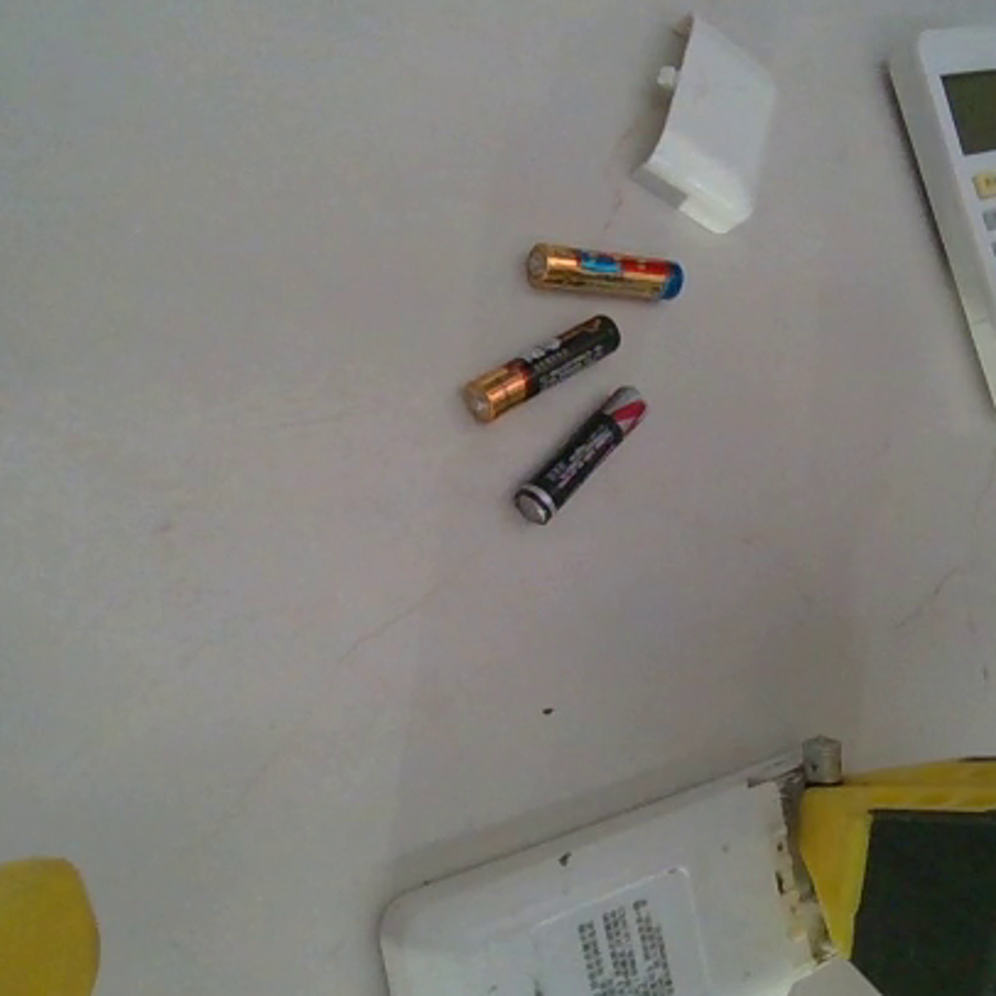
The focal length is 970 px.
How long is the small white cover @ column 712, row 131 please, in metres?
0.053 metres

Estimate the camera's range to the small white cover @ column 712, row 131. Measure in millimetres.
258 millimetres

